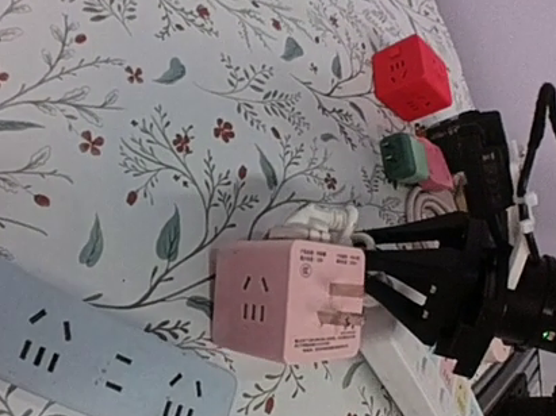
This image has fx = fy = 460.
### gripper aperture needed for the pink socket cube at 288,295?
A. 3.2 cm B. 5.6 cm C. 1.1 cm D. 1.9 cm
B. 5.6 cm

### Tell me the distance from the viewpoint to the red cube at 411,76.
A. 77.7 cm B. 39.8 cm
B. 39.8 cm

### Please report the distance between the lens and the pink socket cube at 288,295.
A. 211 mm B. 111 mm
A. 211 mm

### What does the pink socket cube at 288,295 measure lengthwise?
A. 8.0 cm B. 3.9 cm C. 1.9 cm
A. 8.0 cm

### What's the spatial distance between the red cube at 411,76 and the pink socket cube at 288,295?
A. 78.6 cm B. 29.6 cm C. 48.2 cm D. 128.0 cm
B. 29.6 cm

